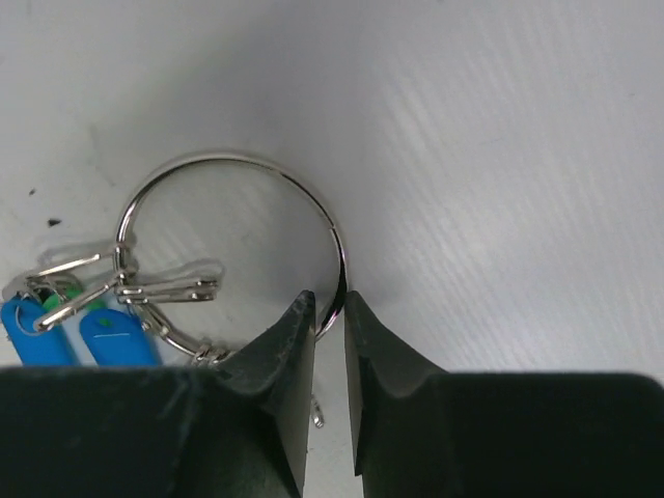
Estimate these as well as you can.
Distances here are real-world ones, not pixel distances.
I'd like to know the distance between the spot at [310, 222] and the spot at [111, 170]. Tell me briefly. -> Somewhere around 6.8 cm.
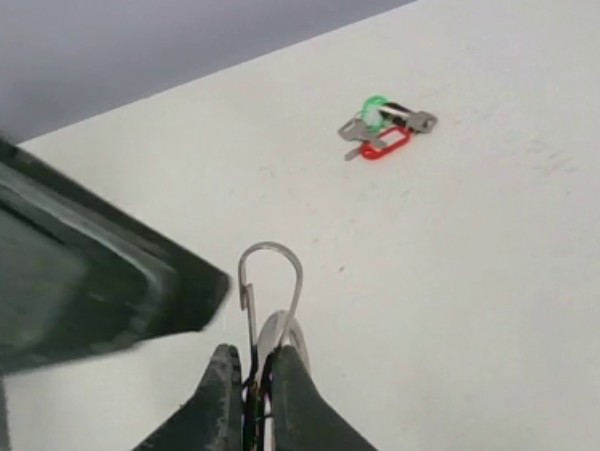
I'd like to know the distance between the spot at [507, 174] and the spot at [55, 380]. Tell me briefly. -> Somewhere around 39.2 cm.
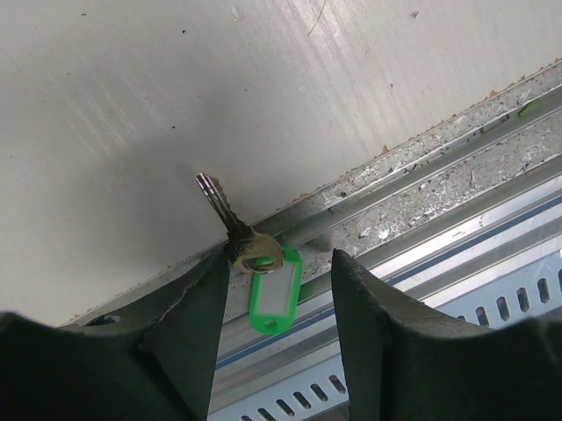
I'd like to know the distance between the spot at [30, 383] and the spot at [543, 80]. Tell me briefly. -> Somewhere around 17.5 cm.
